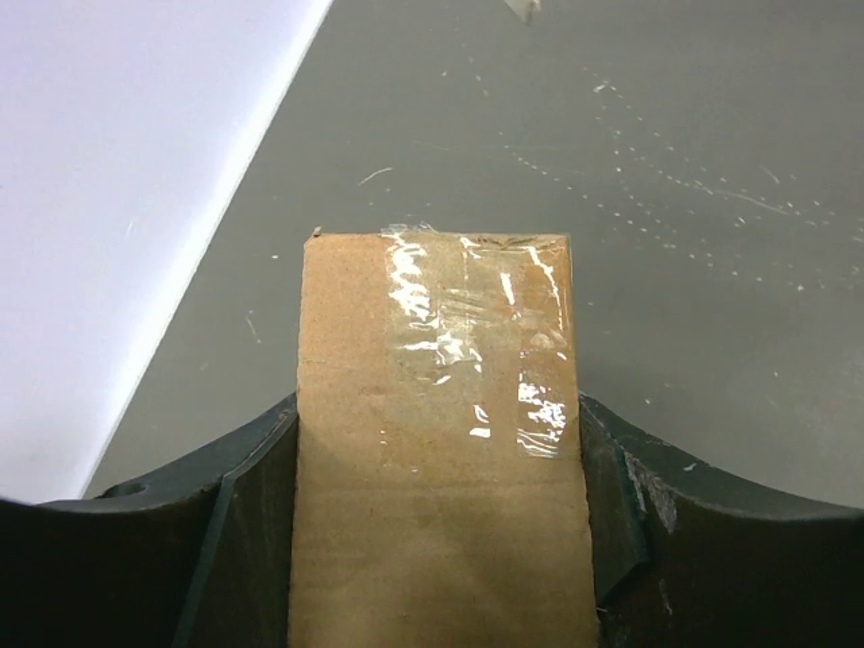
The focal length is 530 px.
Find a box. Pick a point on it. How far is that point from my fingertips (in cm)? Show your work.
Where the fingertips would meet: at (442, 392), depth: about 14.9 cm
Box: at (442, 533), depth: about 10.3 cm
Ahead = object depth - fingertip depth = 10.3 - 14.9 = -4.6 cm
Right of the fingertips: about 0.0 cm
Down from the fingertips: about 2.2 cm
Straight-line distance = sqrt(ahead^2 + right^2 + down^2) = sqrt((-4.6)^2 + 0.0^2 + 2.2^2) = 5.1 cm
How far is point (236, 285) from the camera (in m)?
0.571
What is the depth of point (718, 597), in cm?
6.0
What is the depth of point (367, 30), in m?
0.607
